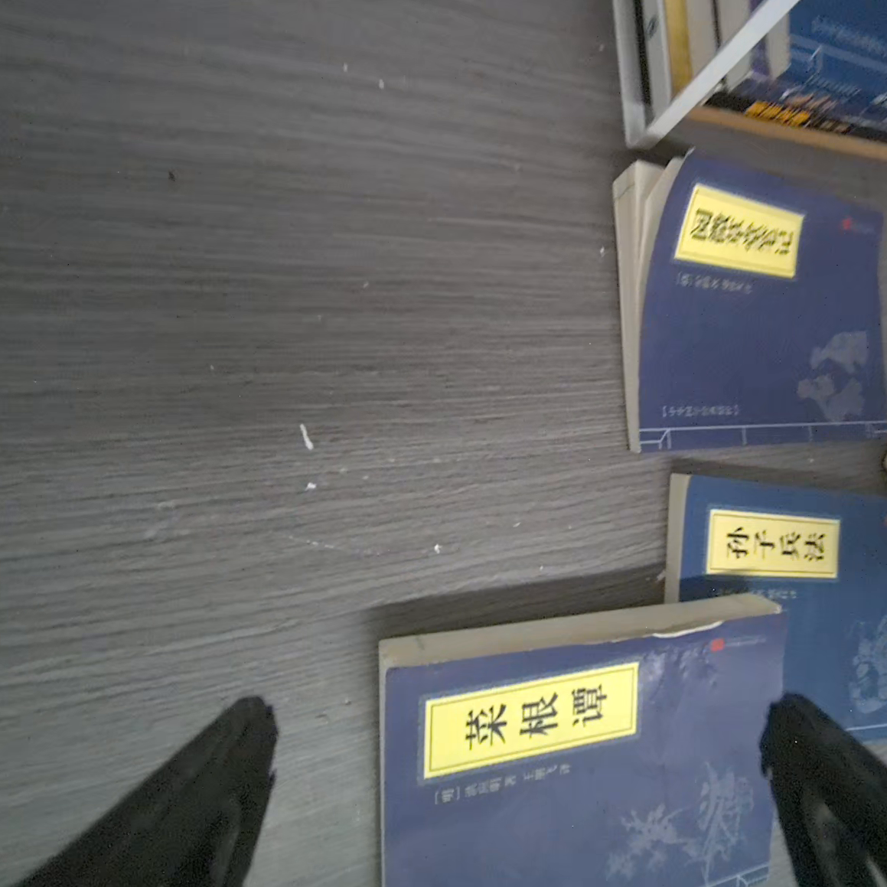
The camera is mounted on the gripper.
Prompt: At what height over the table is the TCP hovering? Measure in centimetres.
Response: 12.5 cm.

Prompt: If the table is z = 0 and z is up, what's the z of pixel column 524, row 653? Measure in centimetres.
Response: 2.4 cm.

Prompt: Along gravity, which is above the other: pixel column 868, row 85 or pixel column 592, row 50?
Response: Pixel column 868, row 85.

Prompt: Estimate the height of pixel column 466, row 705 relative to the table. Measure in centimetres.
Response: 2.0 cm.

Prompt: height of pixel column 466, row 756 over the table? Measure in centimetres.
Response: 1.6 cm.

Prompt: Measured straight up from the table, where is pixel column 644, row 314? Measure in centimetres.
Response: 1.8 cm.

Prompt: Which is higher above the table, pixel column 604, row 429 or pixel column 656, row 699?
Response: Pixel column 656, row 699.

